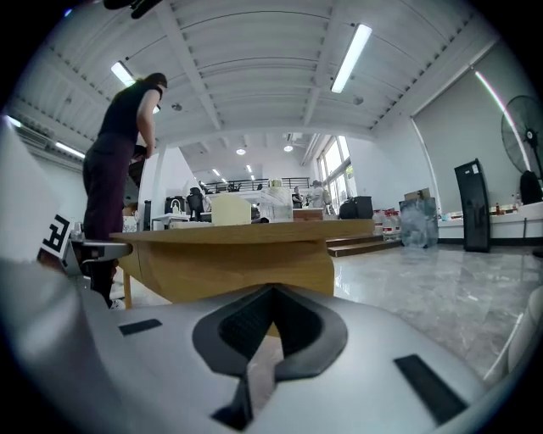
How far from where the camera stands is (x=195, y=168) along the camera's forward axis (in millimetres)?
5705

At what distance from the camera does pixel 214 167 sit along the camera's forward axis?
5.800 meters

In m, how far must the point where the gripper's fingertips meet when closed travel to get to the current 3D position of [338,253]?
1.966

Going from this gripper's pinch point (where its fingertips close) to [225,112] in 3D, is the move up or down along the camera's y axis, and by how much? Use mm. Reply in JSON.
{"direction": "up", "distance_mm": 2350}

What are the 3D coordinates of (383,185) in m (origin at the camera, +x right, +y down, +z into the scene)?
(2.866, -0.889, 2.680)

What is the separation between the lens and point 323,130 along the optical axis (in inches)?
102.16

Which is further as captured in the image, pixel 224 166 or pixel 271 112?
pixel 224 166

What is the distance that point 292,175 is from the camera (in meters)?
6.098

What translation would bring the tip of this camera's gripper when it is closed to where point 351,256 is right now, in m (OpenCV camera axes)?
(1.180, 0.504, 1.596)

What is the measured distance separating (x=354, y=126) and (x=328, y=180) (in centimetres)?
342.6

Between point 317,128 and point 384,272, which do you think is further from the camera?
point 317,128

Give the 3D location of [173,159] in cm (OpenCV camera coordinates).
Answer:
(-282.8, -169.2, 290.7)

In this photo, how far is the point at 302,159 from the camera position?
6127mm

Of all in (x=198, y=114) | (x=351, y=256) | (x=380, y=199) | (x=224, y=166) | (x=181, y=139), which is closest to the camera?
(x=351, y=256)

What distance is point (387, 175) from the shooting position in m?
2.498

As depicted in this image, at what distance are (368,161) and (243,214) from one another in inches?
168.66

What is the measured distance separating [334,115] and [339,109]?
0.672ft

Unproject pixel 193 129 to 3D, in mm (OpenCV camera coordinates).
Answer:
(-1945, -2213, 2467)

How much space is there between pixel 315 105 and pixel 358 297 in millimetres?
3292

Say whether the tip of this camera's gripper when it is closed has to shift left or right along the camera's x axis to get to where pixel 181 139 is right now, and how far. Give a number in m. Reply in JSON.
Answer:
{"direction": "left", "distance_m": 2.227}

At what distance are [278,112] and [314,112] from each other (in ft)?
2.657

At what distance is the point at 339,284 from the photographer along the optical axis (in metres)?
0.897

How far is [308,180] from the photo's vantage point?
621.3 centimetres

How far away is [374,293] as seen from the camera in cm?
65.2

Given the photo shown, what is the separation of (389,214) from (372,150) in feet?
6.959

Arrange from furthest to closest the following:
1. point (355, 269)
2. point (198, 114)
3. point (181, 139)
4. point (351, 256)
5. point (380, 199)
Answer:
1. point (380, 199)
2. point (181, 139)
3. point (198, 114)
4. point (351, 256)
5. point (355, 269)
